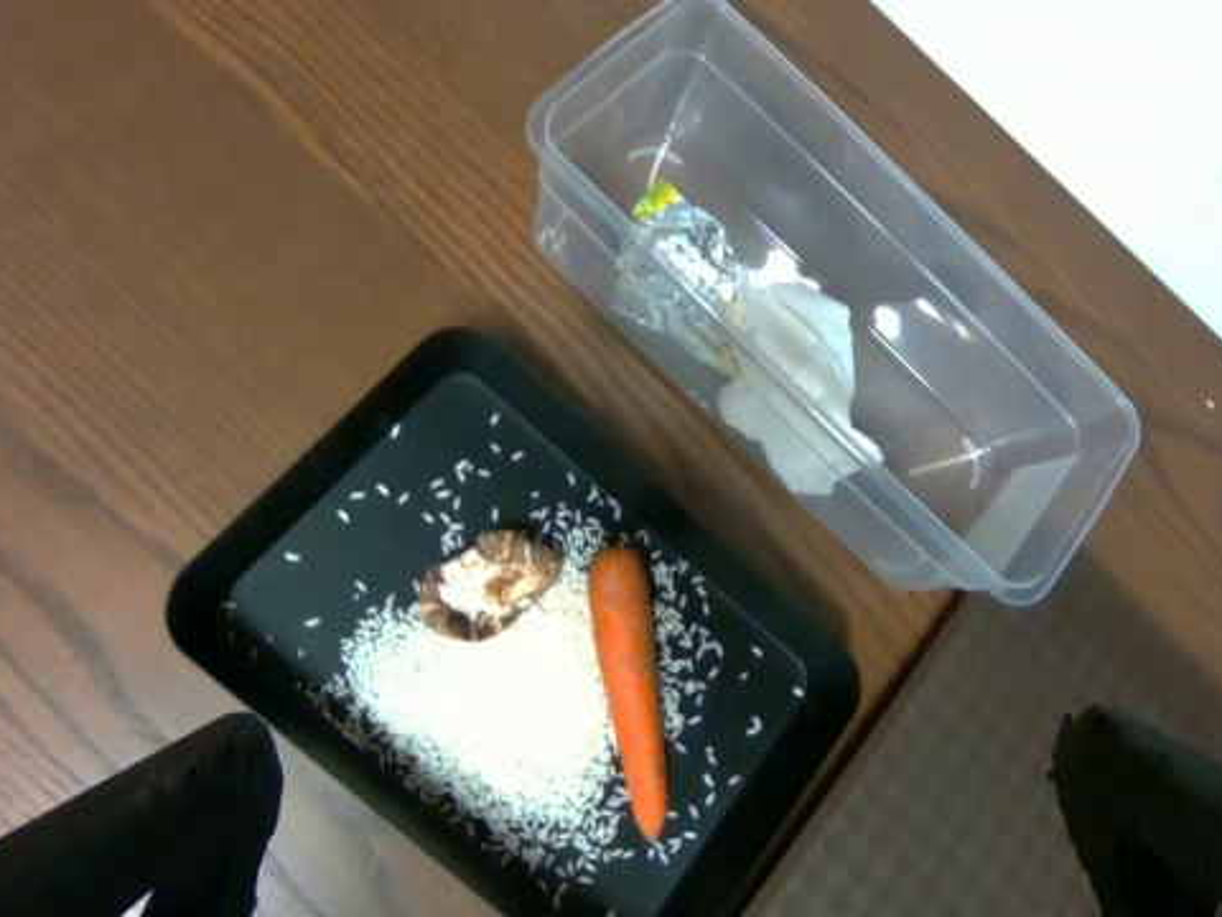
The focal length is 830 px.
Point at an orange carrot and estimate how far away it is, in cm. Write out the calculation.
Pixel: (622, 610)
Opposite edges: (612, 547), (654, 840)
Size in the image = √((654 - 612)² + (840 - 547)²) = 296 px
True size ≈ 13.7 cm
Distance from the camera = focal length · true size / size in the image = 830 · 13.7 / 296 = 38.4 cm
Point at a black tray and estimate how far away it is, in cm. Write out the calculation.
Pixel: (248, 594)
Opposite edges: (301, 462), (757, 857)
Size in the image = √((757 - 301)² + (857 - 462)²) = 603 px
True size ≈ 28.6 cm
Distance from the camera = focal length · true size / size in the image = 830 · 28.6 / 603 = 39.4 cm
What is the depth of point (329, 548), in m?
0.383
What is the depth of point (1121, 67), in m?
0.490
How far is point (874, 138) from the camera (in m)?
0.535
